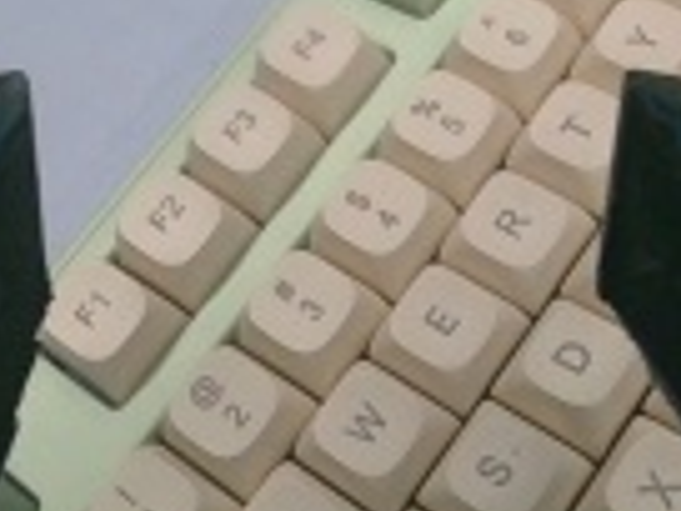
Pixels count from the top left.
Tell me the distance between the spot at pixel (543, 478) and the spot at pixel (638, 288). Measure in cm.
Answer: 4.9 centimeters
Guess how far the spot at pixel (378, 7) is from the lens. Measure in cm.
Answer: 19.5 centimeters
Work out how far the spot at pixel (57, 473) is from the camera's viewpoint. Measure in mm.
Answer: 167 millimeters
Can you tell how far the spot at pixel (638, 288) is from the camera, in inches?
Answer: 4.1 inches
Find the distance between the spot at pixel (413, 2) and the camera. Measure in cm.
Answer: 19.1 centimeters
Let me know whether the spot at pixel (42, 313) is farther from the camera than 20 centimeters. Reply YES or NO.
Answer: NO
